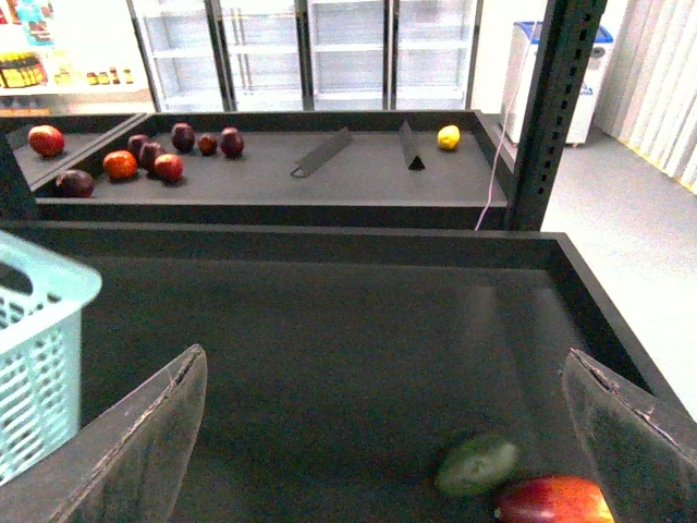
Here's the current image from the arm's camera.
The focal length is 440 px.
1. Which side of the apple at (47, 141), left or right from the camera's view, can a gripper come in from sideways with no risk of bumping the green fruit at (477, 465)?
left
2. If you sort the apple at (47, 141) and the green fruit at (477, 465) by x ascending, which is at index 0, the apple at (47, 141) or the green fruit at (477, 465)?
the apple
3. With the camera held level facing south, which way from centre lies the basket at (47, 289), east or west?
east
